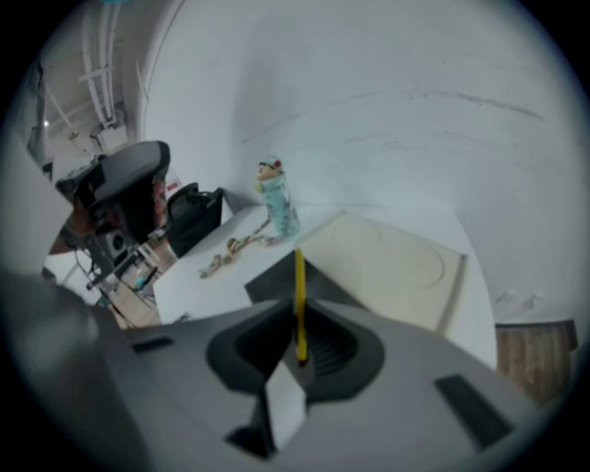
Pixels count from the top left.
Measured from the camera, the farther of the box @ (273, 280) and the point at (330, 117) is the point at (330, 117).
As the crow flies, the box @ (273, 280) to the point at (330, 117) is 43.1 cm.
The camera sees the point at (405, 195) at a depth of 33.6 cm.
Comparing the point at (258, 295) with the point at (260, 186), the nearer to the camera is the point at (258, 295).
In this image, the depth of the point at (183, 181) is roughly 117.9 cm.
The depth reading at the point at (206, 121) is 52.5 cm.
